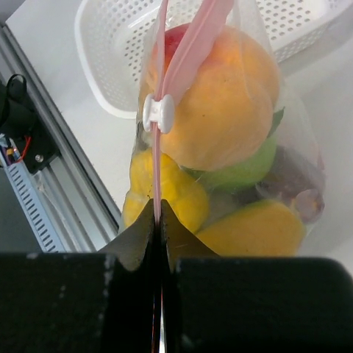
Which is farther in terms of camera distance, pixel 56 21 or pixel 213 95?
pixel 56 21

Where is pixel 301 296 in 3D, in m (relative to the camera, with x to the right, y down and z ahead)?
(0.014, 0.013, 0.033)

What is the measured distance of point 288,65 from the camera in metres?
0.412

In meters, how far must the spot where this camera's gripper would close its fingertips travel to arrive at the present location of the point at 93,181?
0.344

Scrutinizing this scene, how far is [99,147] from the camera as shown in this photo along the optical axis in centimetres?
47.5

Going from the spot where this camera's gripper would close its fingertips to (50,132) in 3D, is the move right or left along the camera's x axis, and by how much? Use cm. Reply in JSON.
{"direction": "left", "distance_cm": 21.6}

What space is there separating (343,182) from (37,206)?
0.468m

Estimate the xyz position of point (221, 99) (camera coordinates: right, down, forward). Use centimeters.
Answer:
(2.5, -4.4, 16.5)

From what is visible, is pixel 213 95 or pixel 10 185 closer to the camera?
pixel 213 95

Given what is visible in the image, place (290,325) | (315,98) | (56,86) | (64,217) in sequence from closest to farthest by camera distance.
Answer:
(290,325) < (315,98) < (64,217) < (56,86)

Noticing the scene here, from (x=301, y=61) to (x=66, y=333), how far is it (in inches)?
17.98

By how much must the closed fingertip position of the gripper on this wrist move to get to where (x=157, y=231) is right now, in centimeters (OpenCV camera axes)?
(0.4, 0.3, -4.0)

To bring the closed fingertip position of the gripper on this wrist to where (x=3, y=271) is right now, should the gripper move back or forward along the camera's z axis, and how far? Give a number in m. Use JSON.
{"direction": "back", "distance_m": 0.116}

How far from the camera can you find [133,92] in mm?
461

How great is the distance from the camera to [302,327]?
0.031 metres

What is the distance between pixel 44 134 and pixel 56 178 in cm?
8.4

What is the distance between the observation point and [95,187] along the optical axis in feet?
1.544

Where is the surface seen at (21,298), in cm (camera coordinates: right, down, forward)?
(-1.7, 1.4, 3.1)

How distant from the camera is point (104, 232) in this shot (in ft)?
1.461

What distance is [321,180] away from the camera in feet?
1.214

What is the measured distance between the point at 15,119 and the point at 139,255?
478 millimetres

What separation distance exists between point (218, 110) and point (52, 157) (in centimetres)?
40.5

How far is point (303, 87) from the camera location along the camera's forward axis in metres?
0.401

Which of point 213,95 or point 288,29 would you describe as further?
point 288,29

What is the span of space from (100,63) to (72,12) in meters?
0.199

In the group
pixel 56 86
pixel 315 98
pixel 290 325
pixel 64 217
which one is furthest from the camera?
pixel 56 86

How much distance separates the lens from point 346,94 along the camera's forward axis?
0.384 m
